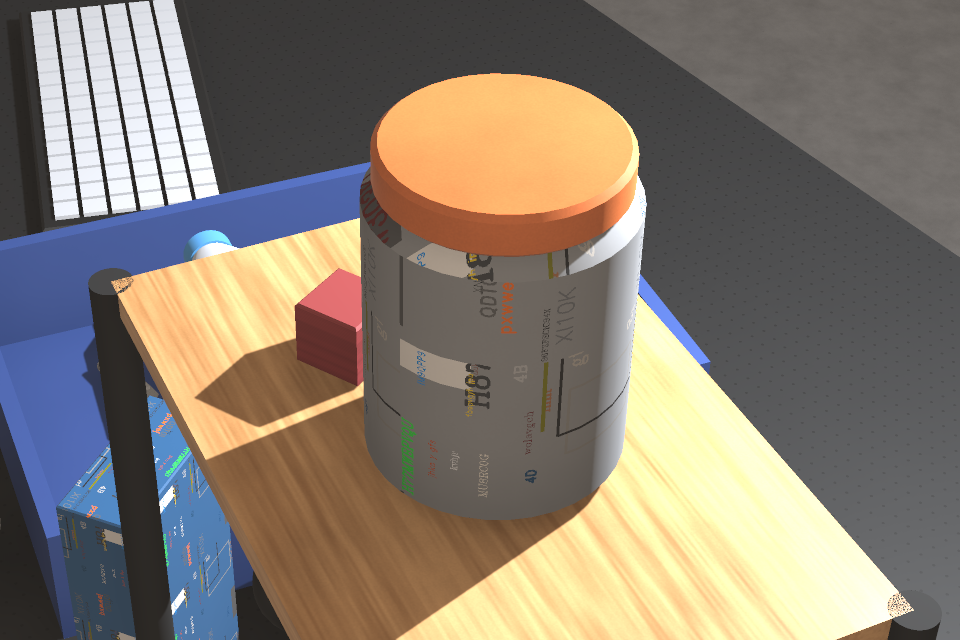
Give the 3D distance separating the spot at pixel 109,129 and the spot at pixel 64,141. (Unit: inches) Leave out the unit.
1.3
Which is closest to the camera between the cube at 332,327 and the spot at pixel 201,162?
cube at 332,327
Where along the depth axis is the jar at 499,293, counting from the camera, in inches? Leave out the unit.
21.5
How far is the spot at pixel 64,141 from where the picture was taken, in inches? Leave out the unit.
52.8
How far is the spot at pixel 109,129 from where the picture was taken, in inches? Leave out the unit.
53.3
